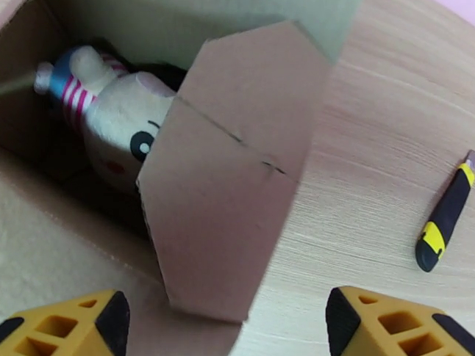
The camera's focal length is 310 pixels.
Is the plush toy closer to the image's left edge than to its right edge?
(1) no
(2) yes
(2)
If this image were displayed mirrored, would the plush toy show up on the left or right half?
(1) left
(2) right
(2)
